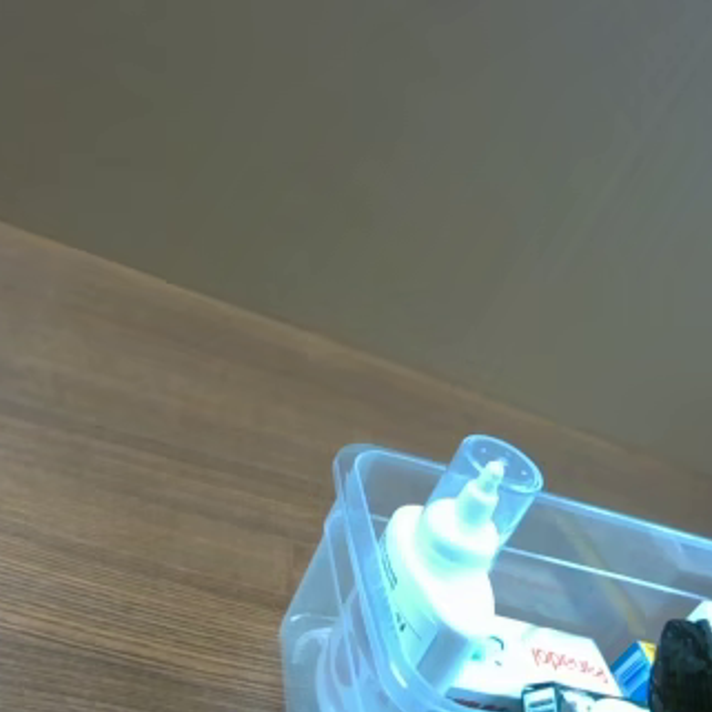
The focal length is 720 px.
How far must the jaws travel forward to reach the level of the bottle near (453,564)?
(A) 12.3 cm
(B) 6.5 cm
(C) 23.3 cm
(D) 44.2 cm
(A)
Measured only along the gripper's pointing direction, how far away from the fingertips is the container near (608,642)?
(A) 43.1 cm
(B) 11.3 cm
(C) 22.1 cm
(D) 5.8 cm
(C)
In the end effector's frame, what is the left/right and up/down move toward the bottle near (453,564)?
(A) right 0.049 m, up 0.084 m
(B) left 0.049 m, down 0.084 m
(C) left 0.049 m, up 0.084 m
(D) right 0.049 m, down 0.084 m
(D)
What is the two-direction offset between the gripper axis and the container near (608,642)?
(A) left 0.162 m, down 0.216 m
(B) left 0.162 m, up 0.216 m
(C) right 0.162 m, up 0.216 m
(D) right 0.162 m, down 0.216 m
(D)
